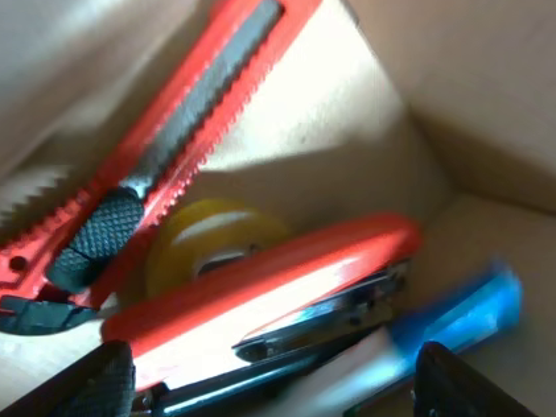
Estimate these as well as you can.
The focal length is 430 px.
**Question:** Which way should the light-tan cardboard box at x=481, y=115 slide to reach the nearer side edge of the photo, left or right?
(a) left (b) right
**Answer:** (b) right

**Question:** Suppose the light-tan cardboard box at x=481, y=115 and a cup placed at the exact middle of the image trade positions. Which way does the light-tan cardboard box at x=481, y=115 travel, left or right?
(a) right (b) left
**Answer:** (b) left

